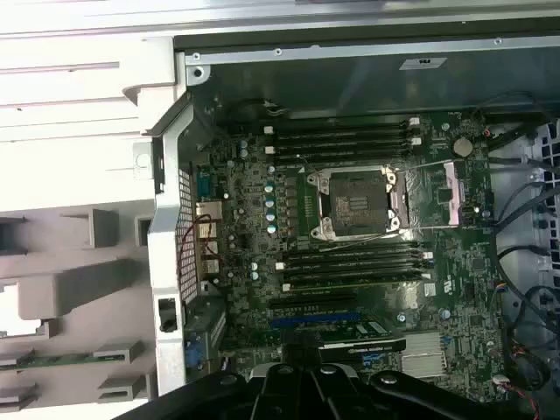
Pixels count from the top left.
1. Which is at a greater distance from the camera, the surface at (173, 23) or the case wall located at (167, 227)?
The surface at (173, 23) sits farther back.
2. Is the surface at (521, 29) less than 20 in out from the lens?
yes
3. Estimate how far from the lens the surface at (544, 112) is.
Maybe 13.9 in.
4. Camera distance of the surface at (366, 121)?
Estimated at 14.3 in.
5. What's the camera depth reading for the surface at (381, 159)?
About 14.2 in from the camera.
